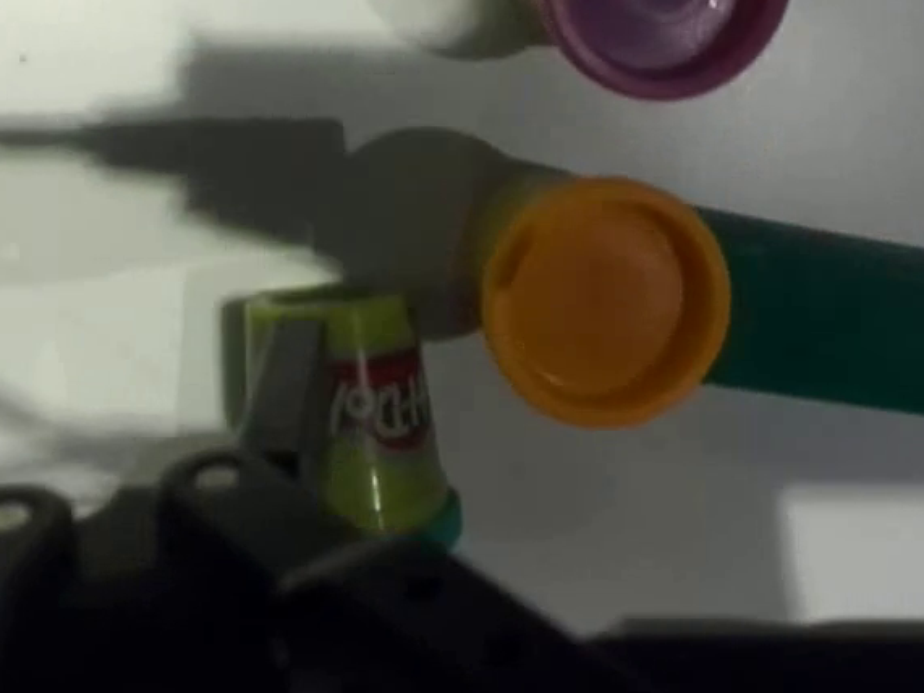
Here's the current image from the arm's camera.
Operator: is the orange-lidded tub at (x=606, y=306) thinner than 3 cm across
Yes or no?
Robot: no
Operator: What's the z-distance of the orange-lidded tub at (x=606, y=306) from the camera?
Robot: 0.244 m.
